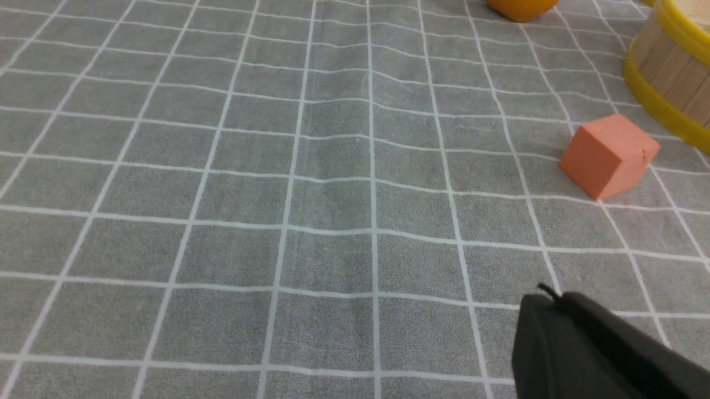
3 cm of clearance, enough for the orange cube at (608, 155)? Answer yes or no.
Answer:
No
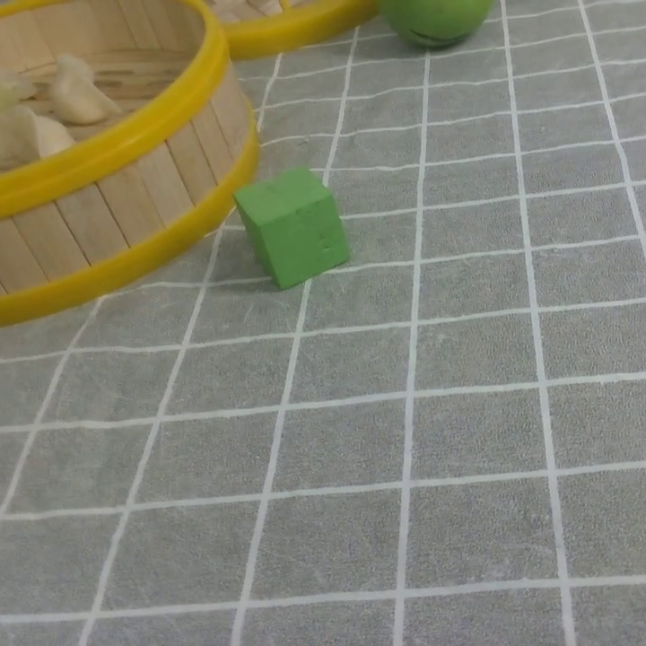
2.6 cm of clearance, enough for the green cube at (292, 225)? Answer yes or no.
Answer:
No
